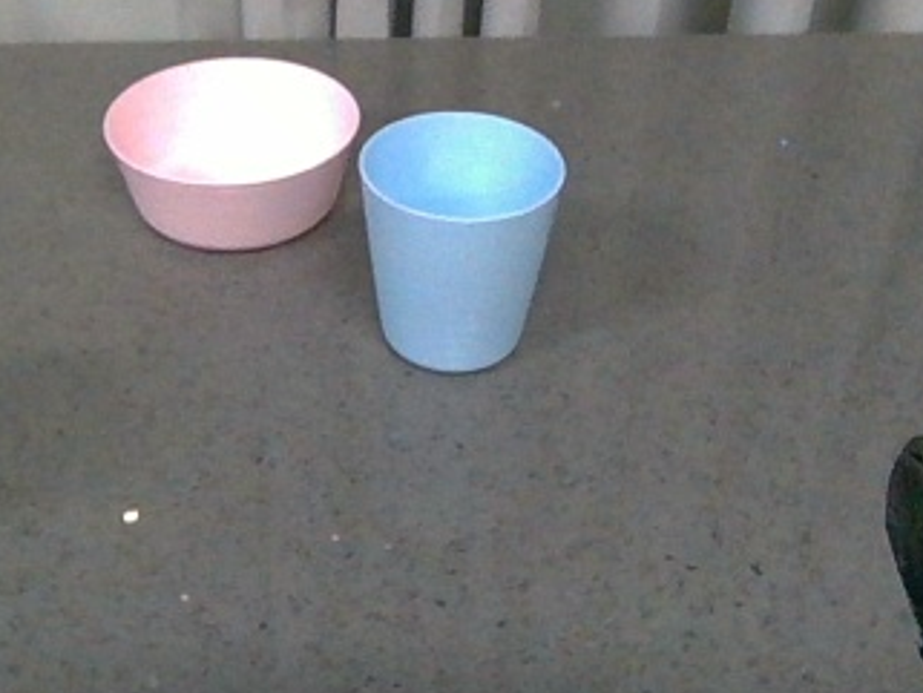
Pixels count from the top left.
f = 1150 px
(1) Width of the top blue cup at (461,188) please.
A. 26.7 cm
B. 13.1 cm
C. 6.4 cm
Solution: C. 6.4 cm
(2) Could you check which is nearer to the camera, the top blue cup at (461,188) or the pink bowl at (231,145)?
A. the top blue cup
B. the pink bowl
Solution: A. the top blue cup
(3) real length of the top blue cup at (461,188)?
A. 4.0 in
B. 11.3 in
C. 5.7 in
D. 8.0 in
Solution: A. 4.0 in
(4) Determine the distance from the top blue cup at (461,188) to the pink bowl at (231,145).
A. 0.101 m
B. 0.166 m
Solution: B. 0.166 m
